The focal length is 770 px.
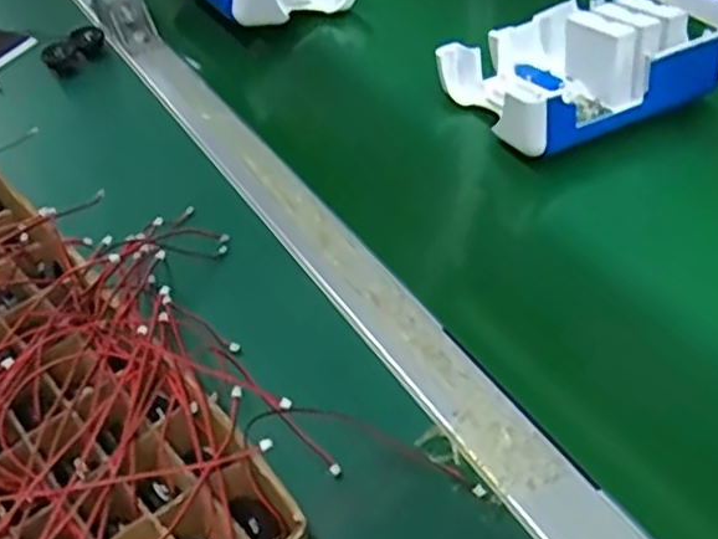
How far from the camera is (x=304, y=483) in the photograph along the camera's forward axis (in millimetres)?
404

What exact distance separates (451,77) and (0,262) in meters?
0.369

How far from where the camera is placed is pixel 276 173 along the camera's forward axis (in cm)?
58.5

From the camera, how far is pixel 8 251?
0.470m

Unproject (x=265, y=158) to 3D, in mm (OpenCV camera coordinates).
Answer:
(-72, -86, 593)

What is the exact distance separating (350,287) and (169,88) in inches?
12.51

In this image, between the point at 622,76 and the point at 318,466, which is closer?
the point at 318,466

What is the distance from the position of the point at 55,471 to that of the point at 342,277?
0.701ft

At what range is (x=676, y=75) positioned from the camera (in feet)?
1.850

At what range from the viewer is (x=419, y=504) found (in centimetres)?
39.7

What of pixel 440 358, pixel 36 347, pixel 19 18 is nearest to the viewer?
pixel 36 347

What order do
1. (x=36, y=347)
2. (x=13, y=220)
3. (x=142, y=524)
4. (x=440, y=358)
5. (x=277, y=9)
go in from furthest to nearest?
(x=277, y=9) > (x=13, y=220) > (x=440, y=358) > (x=36, y=347) > (x=142, y=524)

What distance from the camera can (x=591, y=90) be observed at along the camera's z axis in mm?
603

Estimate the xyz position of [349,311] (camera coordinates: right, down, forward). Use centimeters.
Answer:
(-0.6, 2.6, 49.2)

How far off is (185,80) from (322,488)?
1.380ft

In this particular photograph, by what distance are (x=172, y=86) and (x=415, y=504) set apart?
46.3 cm

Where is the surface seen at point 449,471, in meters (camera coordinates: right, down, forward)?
(0.046, 0.103, 0.399)

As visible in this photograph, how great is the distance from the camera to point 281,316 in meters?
0.539

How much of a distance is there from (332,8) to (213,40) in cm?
14.8

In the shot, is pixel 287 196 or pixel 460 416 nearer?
pixel 460 416

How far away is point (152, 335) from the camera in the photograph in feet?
1.347

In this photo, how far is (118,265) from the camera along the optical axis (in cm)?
45.4

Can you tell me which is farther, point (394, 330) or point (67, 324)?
point (394, 330)
